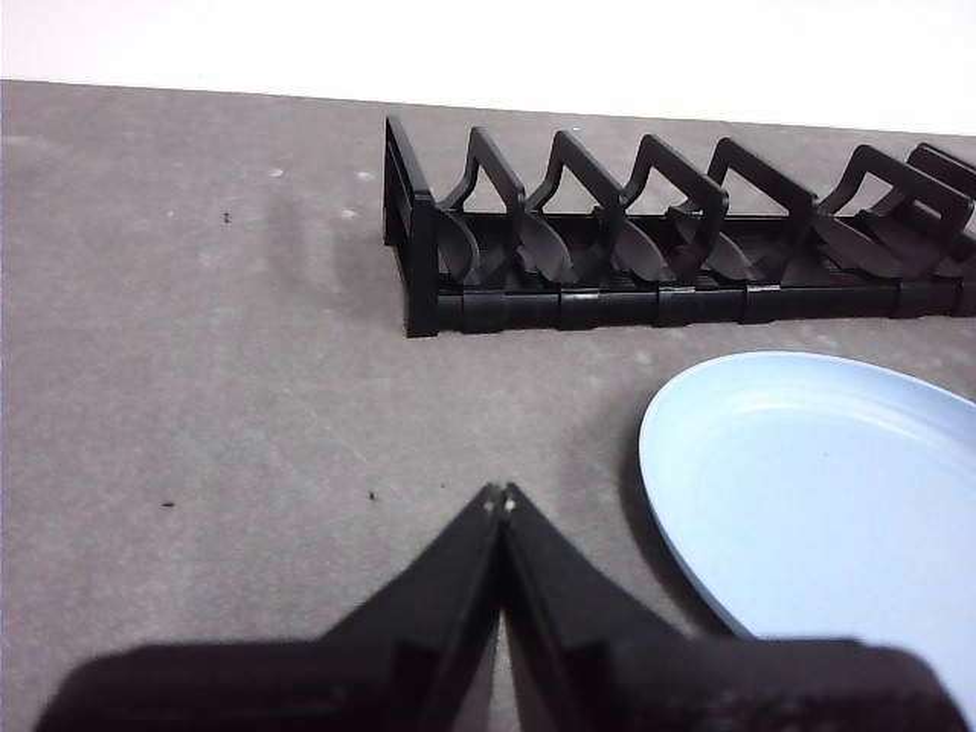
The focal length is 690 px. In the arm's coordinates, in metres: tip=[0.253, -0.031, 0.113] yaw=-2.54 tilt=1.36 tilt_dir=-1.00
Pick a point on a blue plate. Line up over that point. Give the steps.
Blue plate: pixel (831, 504)
Where the gripper would land: below the image
Error right in the image ≈ 0.152 m
Error up in the image ≈ 0.116 m
Image right, in the arm's axes = (cos(yaw), sin(yaw)) = (cos(-2.54), sin(-2.54)) = (-0.824, -0.566)
Image up, in the arm's axes = (-sin(yaw), cos(yaw)) = (0.566, -0.824)
Move = error right × image right + error up × image up = 0.152 × (-0.824, -0.566) + 0.116 × (0.566, -0.824) = (-0.060, -0.182) m
New position = tip + move = (0.253, -0.031) + (-0.060, -0.182) = (0.193, -0.213) m
Length of the move = √((-0.060)² + (-0.182)²) = 0.192 m
Lined up already (within 0.02 m)? 0.192 ≥ 0.02, so no
